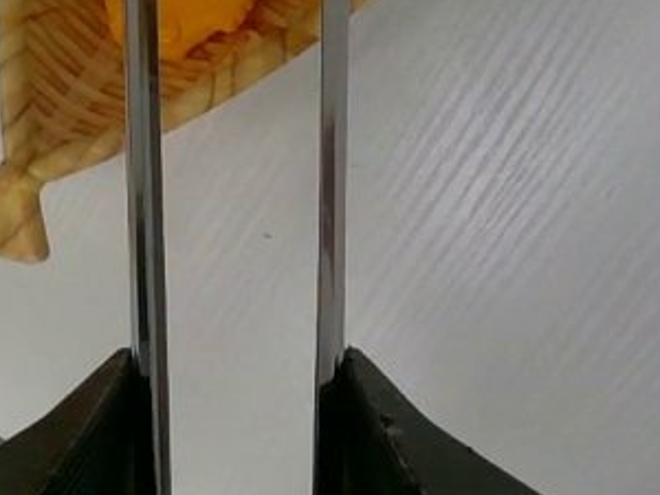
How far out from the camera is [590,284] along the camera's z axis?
272mm

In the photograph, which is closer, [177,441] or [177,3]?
[177,3]

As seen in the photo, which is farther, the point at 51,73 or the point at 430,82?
the point at 430,82

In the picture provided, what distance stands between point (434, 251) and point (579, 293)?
47 millimetres

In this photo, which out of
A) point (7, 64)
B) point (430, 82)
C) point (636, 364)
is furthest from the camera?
point (636, 364)

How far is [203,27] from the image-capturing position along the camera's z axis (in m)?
0.210

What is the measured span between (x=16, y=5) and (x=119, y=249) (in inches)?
3.51

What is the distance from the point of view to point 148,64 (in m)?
0.220

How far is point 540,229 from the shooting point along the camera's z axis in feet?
0.872

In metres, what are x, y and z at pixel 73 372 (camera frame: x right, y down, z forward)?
(-0.086, 0.042, 0.282)

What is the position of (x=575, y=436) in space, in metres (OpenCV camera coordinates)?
(0.080, 0.062, 0.292)

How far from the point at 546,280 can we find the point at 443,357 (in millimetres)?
40

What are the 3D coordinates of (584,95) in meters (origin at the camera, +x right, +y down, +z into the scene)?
(0.072, -0.043, 0.251)

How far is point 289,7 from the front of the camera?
0.213m

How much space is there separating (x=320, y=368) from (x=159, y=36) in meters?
0.121

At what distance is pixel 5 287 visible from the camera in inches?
10.67

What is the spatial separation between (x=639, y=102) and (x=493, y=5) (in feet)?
0.166

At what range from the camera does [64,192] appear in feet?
0.852

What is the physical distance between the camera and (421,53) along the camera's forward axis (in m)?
0.247

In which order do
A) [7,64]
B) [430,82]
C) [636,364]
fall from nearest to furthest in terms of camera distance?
[7,64]
[430,82]
[636,364]

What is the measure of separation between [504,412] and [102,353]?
134 millimetres

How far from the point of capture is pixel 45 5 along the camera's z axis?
206mm
